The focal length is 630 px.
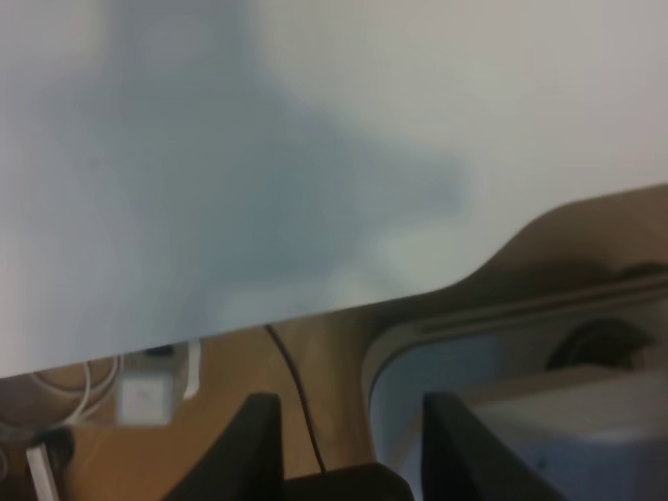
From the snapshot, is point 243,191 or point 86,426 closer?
point 243,191

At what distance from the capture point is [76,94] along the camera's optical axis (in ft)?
0.776

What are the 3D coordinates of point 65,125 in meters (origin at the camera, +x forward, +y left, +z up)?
(0.238, 0.099, 0.045)

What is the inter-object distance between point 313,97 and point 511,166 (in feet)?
0.272

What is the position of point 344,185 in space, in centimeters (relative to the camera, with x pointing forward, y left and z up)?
(25.1, -0.5, 2.5)

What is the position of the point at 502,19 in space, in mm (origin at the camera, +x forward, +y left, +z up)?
(242, -64, 86)

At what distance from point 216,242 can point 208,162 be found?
1.24 inches

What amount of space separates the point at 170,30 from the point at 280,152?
0.059 meters

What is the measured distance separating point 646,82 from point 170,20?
7.23 inches

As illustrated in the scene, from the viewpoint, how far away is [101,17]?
23.2 centimetres

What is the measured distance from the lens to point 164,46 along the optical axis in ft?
0.773

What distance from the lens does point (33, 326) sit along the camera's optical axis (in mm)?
251

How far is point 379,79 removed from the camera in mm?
244

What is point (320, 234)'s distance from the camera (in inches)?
9.97

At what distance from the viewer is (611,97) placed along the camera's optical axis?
0.823 ft

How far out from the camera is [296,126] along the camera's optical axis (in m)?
0.245

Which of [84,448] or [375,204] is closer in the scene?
[375,204]

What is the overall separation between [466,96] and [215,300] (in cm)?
12.7

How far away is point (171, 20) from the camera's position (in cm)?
23.4

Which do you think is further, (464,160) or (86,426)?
(86,426)
